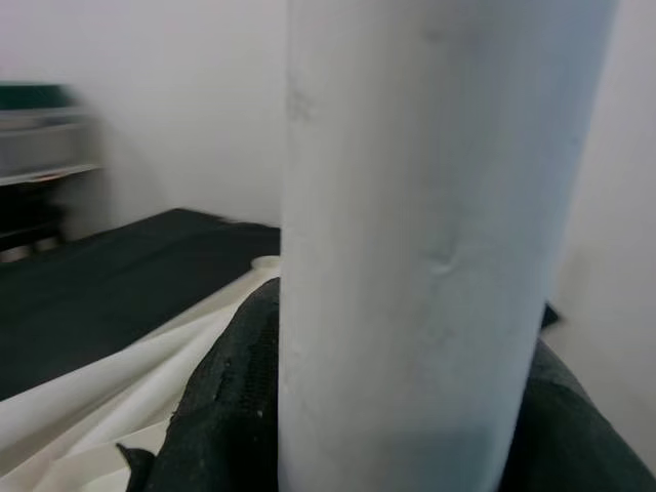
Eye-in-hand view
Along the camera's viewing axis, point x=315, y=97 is 0.06 metres out.
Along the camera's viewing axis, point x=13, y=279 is 0.75 metres out.
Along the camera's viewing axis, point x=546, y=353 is 0.07 metres out.
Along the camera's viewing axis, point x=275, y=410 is 0.06 metres out.
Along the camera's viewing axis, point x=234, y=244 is 0.80 metres out.
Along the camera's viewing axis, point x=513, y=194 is 0.06 metres out.
